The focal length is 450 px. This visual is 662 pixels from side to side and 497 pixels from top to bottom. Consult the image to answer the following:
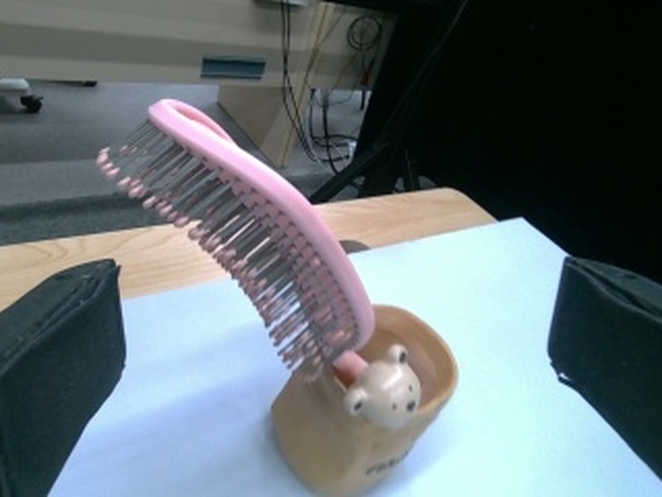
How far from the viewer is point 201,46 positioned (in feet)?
4.186

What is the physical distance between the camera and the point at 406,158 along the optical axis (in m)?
1.513

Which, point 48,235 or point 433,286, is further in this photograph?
point 48,235

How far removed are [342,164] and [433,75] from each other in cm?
60.4

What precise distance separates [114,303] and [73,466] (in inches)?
7.24

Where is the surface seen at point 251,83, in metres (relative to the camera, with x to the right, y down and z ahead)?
(-0.264, -0.540, 1.455)

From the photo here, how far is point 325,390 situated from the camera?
0.211 metres

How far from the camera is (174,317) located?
29.9 cm

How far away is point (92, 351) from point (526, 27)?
1510 mm

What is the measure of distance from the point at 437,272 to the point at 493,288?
0.184 ft

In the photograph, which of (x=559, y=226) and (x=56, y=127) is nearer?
(x=559, y=226)

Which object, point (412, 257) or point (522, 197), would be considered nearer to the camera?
point (412, 257)

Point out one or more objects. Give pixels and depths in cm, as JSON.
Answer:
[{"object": "brush", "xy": [284, 222], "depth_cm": 13.4}]

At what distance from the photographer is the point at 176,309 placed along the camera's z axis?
0.304 m

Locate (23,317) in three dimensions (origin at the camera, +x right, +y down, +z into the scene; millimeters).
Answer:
(-46, 10, 62)

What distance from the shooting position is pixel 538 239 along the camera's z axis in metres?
0.554

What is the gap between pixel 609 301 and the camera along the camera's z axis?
80mm

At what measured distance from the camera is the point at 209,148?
0.117 metres
